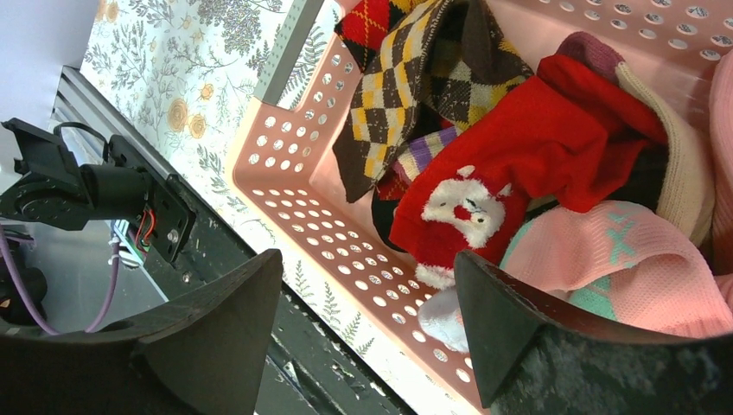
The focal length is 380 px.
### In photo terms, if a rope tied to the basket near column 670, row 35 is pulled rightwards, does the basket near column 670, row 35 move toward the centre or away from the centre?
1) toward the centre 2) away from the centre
2

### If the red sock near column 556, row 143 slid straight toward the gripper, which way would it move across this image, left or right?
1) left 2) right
1

